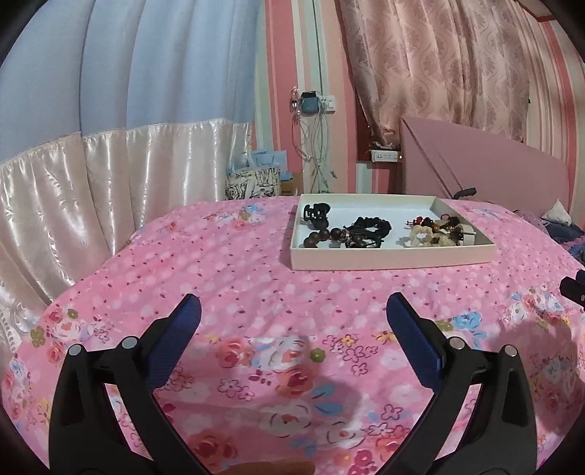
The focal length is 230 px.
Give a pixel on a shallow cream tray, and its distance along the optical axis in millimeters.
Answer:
[391, 259], 270 millimeters

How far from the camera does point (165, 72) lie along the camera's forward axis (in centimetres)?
38.1

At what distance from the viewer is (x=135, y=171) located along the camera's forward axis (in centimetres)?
40.6

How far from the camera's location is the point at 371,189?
116.8cm

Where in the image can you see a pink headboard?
(483, 168)

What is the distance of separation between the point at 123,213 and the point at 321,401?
0.471m

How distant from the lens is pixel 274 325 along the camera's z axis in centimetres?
20.6

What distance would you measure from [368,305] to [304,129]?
104.4 cm

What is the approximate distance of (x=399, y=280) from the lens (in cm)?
25.5

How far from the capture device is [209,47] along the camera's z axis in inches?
18.82

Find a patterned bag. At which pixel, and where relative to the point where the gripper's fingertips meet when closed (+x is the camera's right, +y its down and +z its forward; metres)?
(252,185), offset (-0.141, -0.208, 0.664)

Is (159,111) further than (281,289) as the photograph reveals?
Yes

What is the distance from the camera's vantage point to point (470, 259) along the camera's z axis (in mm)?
257

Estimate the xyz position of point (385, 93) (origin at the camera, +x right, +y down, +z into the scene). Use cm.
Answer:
(47.6, -71.3, 92.1)

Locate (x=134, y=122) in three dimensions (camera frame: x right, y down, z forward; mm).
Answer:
(-343, -241, 360)

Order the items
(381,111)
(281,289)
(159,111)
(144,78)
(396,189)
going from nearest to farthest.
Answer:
(281,289) → (144,78) → (159,111) → (381,111) → (396,189)

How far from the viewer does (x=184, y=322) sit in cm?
8.8

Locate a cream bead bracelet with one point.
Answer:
[421, 236]

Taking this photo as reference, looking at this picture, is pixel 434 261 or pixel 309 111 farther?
pixel 309 111

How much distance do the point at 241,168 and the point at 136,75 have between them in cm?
65.1

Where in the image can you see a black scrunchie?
[373,223]

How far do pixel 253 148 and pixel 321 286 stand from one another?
1.045 meters

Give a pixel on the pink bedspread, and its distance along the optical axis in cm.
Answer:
(227, 278), 27.8 cm
